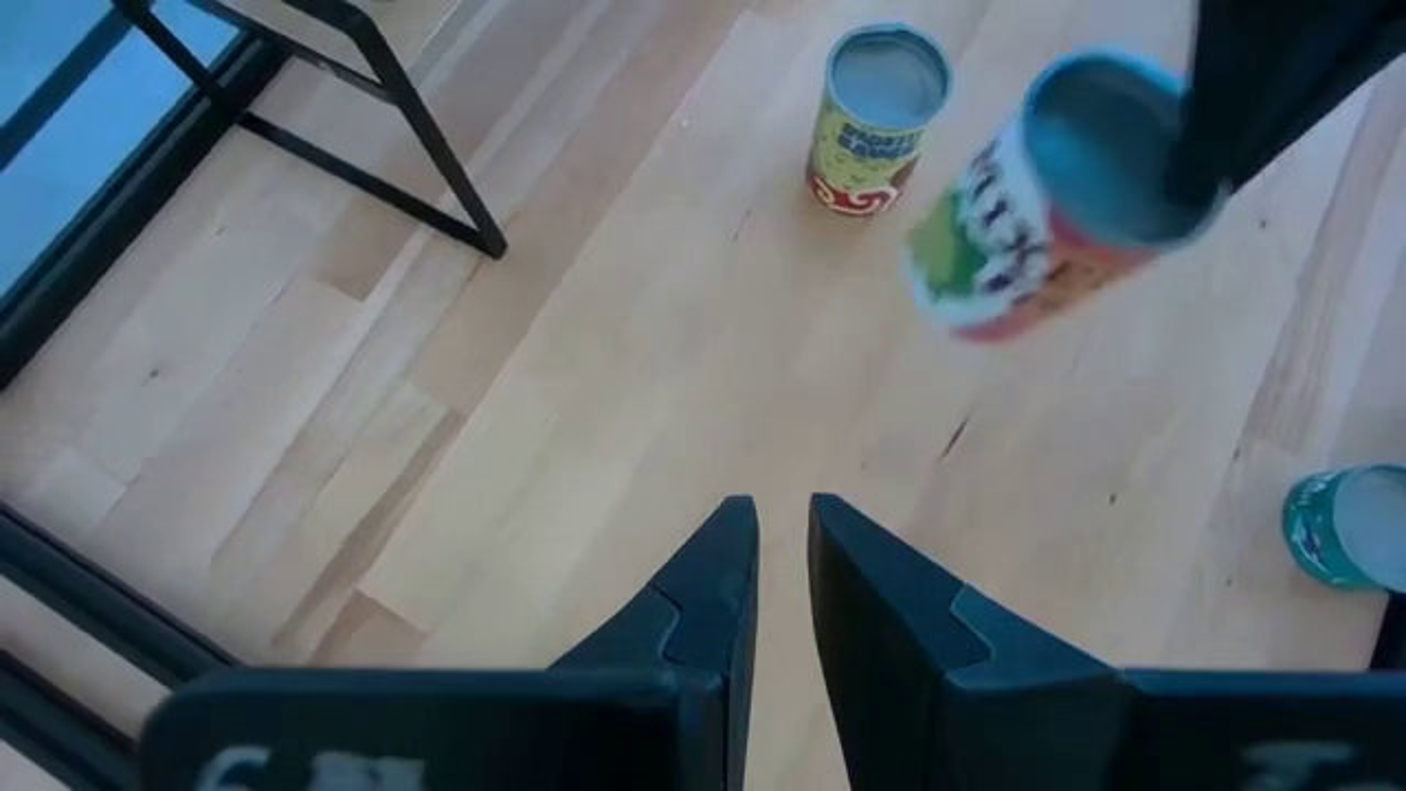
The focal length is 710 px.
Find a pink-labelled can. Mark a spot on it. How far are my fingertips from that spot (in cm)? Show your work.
Where the fingertips would meet: pixel (774, 527), depth: about 11.0 cm
Pink-labelled can: pixel (1057, 216), depth: about 20.1 cm
Ahead = object depth - fingertip depth = 20.1 - 11.0 = 9.1 cm
Right of the fingertips: about 8.9 cm
Down from the fingertips: about -7.2 cm
Distance = sqrt(ahead^2 + right^2 + down^2) = sqrt(9.1^2 + 8.9^2 + (-7.2)^2) = 14.6 cm
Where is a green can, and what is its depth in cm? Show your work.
Location: (1345, 506)
Edge pixels: (1344, 471), (1344, 587)
Apparent span = 587 - 471 = 116 px
Actual span: about 5.8 cm
Depth = focal length * actual span / apparent span = 710 * 5.8 / 116 = 35.5 cm
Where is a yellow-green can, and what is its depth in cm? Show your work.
Location: (886, 67)
Edge pixels: (825, 97), (919, 139)
Apparent span = sqrt((919 - 825)^2 + (139 - 97)^2) = 103 px
Actual span: about 5.2 cm
Depth = focal length * actual span / apparent span = 710 * 5.2 / 103 = 35.8 cm
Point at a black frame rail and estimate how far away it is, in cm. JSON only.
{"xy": [378, 86], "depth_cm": 28.0}
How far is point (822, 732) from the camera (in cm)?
35.1
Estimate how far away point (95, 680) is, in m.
0.352
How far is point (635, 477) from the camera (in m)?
0.385
